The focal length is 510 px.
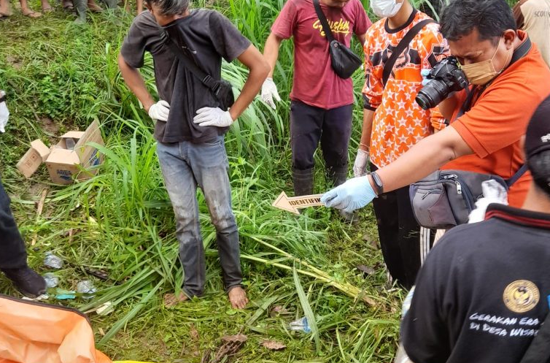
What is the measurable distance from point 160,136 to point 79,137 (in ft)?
5.19

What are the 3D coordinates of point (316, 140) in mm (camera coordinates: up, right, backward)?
(289, 297, -3621)

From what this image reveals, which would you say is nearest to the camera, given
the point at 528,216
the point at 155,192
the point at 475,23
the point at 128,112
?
the point at 528,216

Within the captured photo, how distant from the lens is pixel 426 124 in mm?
2444

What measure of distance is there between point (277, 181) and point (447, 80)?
7.21 feet

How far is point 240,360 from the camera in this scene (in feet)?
8.24

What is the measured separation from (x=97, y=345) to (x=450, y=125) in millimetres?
1970

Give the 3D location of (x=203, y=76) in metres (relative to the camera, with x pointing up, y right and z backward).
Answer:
(0.51, -0.34, -2.47)

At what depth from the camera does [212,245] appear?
3.13 metres

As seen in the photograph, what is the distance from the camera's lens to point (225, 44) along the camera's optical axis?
2.43 m

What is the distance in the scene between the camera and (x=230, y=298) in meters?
2.84

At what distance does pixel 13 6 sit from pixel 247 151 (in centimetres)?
331

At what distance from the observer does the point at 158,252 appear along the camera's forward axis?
2.99 m

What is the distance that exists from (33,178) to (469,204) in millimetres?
3174

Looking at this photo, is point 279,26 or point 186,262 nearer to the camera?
point 186,262

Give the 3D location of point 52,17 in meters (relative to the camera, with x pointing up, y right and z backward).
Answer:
(1.63, -2.21, -5.11)

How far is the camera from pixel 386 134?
2.54 metres

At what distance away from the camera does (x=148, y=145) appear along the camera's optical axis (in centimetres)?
340

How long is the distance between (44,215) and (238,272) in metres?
1.50

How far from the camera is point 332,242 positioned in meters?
3.46

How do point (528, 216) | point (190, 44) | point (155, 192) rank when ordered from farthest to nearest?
1. point (155, 192)
2. point (190, 44)
3. point (528, 216)

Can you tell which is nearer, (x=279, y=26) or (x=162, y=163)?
(x=162, y=163)

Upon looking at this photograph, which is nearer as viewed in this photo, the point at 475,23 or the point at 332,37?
the point at 475,23
